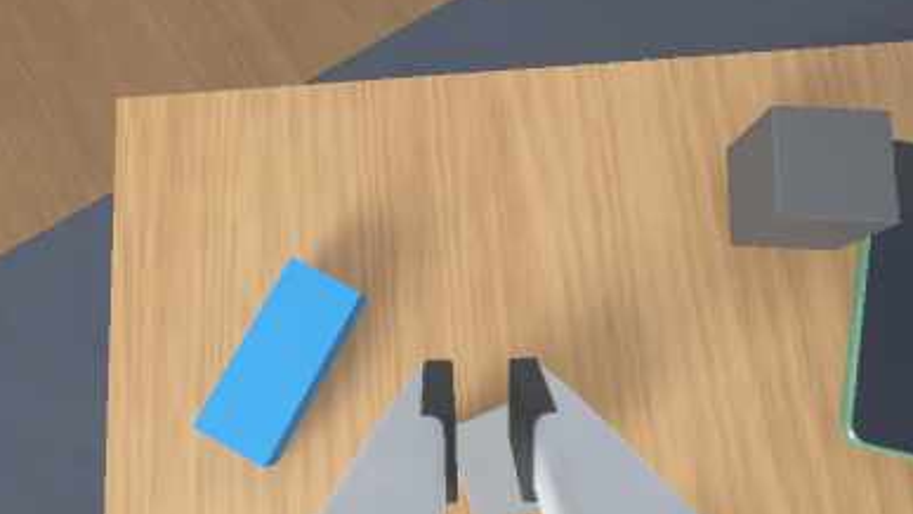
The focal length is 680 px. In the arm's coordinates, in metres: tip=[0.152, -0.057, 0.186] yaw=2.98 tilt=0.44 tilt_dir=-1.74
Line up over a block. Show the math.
Block: at (489, 470)
Going straight down, the gripper lands at: (462, 407)
Offset right in the image ≈ 0.009 m
Offset up in the image ≈ -0.025 m
Image right, in the arm's axes = (cos(yaw), sin(yaw)) = (cos(2.98), sin(2.98)) = (-0.987, 0.161)
Image up, in the arm's axes = (-sin(yaw), cos(yaw)) = (-0.161, -0.987)
Move = offset right · image right + offset up · image up = 0.009 · (-0.987, 0.161) + (-0.025) · (-0.161, -0.987) = (-0.005, 0.026) m
Goal = tip + move = (0.152, -0.057) + (-0.005, 0.026) = (0.147, -0.031) m
Length of the move = √((-0.005)² + 0.026²) = 0.026 m
Lined up before moving (within 0.02 m)? 0.026 ≥ 0.02, so no
